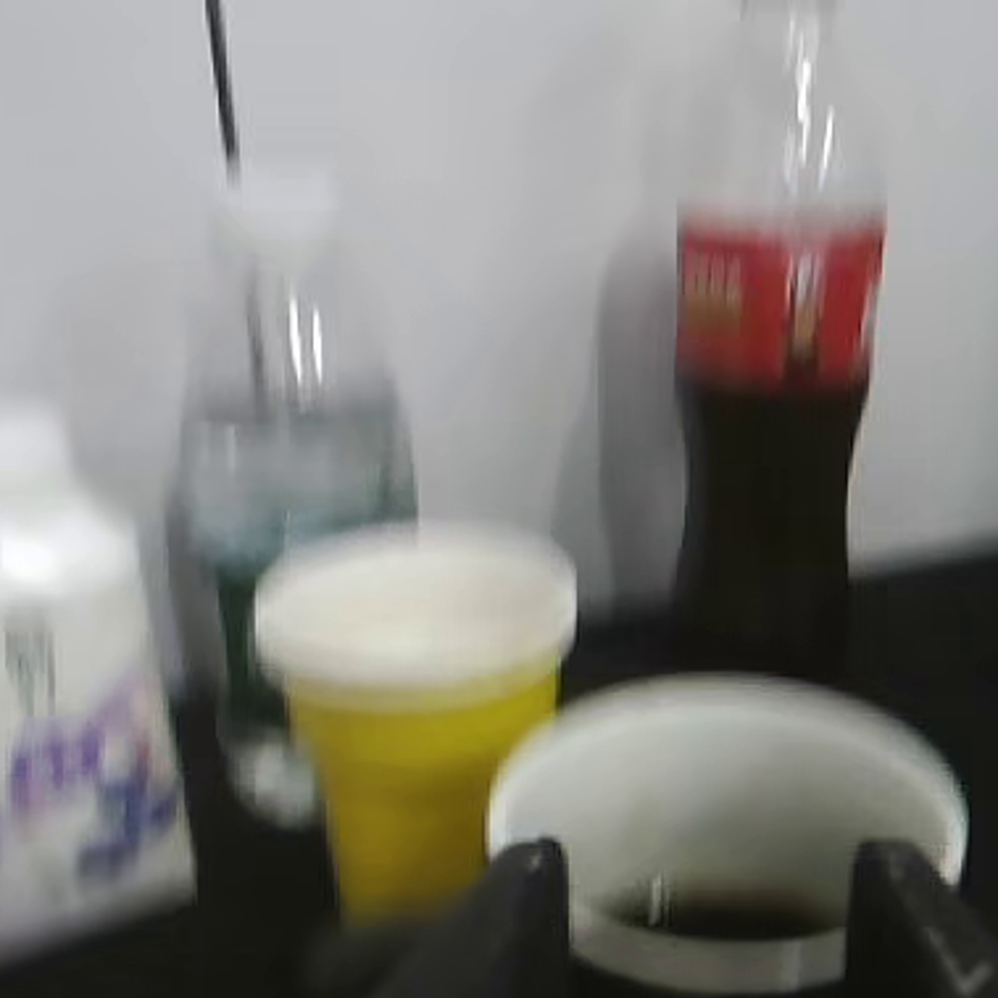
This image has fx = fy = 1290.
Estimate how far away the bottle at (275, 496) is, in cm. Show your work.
Real span ≈ 6.2 cm
Edge pixels: (177, 496), (414, 496)
Apparent span = 414 − 177 = 237 px
Distance = focal length × real span ÷ apparent span = 1290 × 6.2 ÷ 237 = 33.7 cm
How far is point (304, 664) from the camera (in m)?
0.28
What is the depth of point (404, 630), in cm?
31.2
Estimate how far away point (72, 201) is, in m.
0.37
